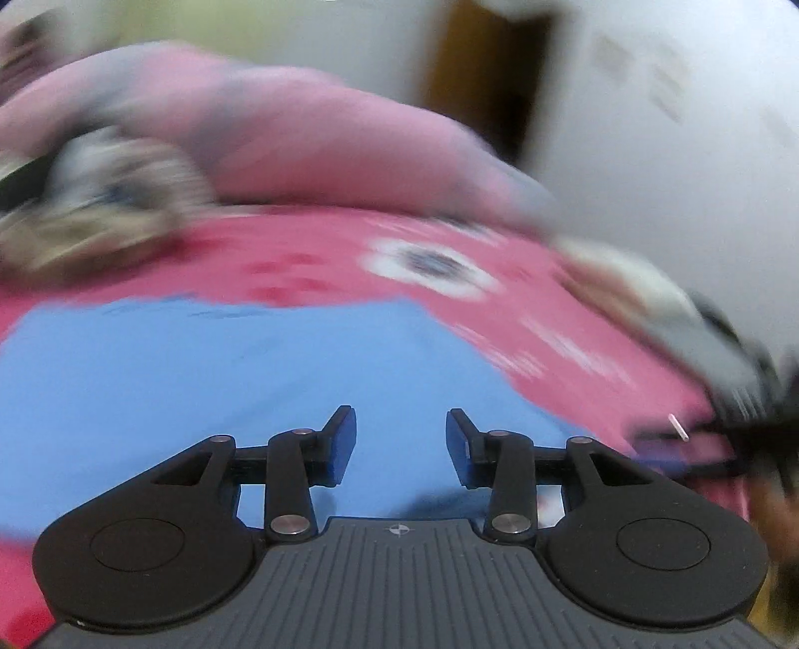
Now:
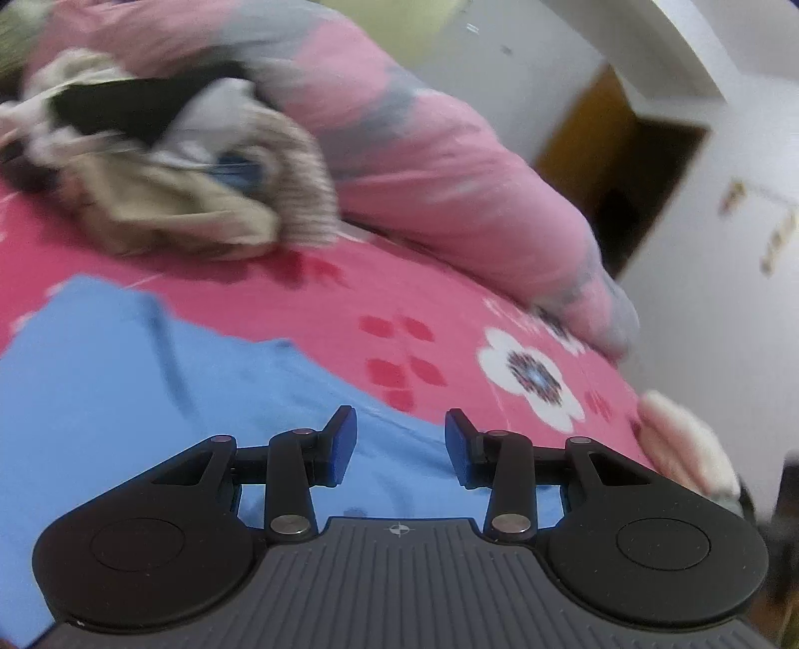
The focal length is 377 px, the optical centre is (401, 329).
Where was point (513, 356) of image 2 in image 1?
[407, 254]
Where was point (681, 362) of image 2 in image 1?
[612, 218]
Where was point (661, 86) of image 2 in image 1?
out of view
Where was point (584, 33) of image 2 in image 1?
out of view
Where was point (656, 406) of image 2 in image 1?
[568, 253]
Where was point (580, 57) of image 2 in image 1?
out of view
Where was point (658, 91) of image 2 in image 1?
out of view
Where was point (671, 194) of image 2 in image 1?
[549, 71]
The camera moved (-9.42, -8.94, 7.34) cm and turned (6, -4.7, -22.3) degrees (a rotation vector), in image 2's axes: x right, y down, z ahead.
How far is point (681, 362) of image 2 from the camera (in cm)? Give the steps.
Match in image 1: (612, 218)
Lens distortion: too large to triangulate
Estimated depth ≈ 142.8 cm
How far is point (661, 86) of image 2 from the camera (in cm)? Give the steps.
Match in image 1: out of view, so can't triangulate
Estimated depth ≈ 200.7 cm
